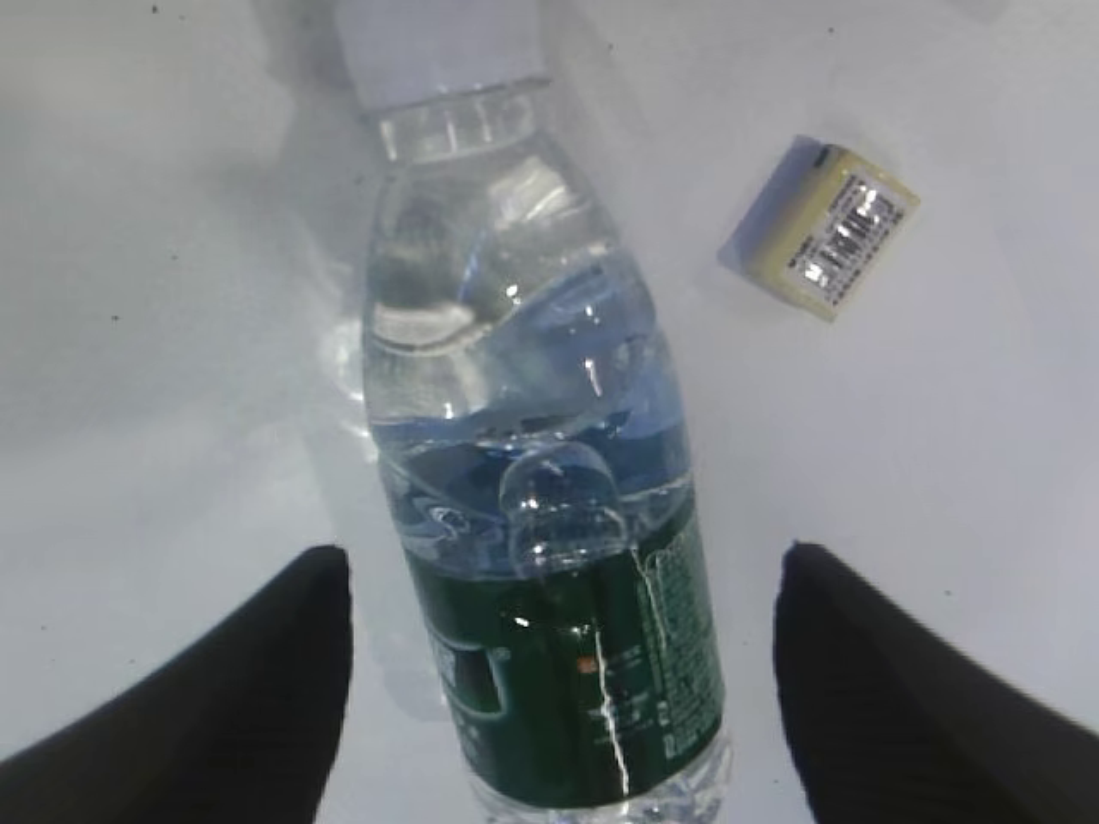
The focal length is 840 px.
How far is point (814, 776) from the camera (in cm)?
10.7
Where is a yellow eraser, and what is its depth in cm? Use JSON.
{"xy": [823, 229], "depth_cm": 17.7}
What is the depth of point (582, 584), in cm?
14.7
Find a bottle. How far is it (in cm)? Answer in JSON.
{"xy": [534, 447], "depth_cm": 14.0}
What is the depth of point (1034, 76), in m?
0.183
